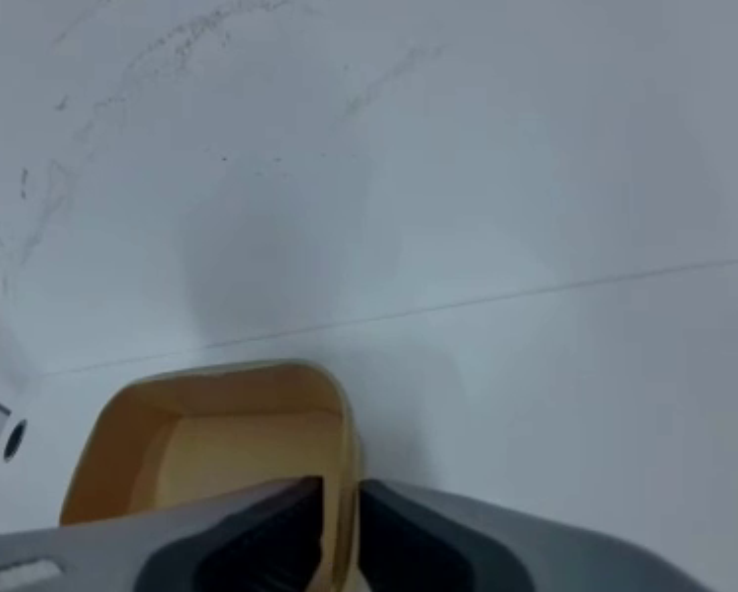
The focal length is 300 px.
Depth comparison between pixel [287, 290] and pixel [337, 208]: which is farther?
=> Pixel [287, 290].
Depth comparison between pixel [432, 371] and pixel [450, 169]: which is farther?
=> Pixel [432, 371].
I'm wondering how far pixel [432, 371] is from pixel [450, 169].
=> Approx. 0.097 m.
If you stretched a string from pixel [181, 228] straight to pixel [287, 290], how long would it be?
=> Approx. 0.069 m.
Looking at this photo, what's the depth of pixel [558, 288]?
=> Approx. 0.150 m.
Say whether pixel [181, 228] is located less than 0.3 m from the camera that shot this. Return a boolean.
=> True
